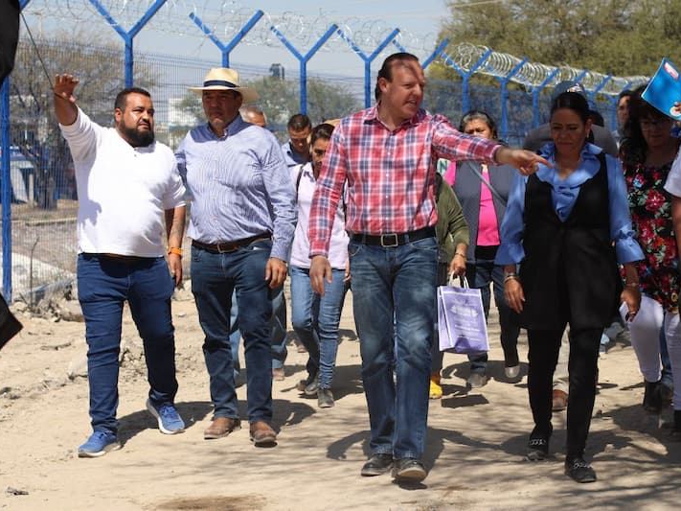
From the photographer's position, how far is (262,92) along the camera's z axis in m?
15.5

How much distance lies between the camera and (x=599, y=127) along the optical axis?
286 inches

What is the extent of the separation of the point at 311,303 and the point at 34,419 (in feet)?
6.82

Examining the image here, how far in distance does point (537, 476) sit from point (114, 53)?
8.18 m

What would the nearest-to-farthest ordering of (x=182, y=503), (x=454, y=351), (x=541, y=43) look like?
(x=182, y=503) → (x=454, y=351) → (x=541, y=43)

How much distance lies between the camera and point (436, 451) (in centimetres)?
655

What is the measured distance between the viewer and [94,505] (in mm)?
5548

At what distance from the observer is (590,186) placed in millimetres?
5861

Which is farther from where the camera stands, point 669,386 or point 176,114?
point 176,114

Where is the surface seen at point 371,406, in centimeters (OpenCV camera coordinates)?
(16, 77, 608)

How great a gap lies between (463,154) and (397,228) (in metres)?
0.48

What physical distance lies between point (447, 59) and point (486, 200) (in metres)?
11.6

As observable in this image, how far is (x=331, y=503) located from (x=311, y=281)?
110 centimetres

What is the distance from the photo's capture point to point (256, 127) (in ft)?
23.3

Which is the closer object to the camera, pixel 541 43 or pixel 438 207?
pixel 438 207

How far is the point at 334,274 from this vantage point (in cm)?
819

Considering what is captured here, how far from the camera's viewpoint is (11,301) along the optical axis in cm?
1119

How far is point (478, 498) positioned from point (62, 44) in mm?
8277

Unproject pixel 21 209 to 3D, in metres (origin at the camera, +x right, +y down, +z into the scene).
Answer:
(-3.04, -0.44, 11.28)

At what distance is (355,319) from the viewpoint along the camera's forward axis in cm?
604

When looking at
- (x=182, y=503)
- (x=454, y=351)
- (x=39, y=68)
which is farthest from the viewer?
(x=39, y=68)

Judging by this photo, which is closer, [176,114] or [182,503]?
[182,503]

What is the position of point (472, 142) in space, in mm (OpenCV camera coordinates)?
(627, -536, 5653)
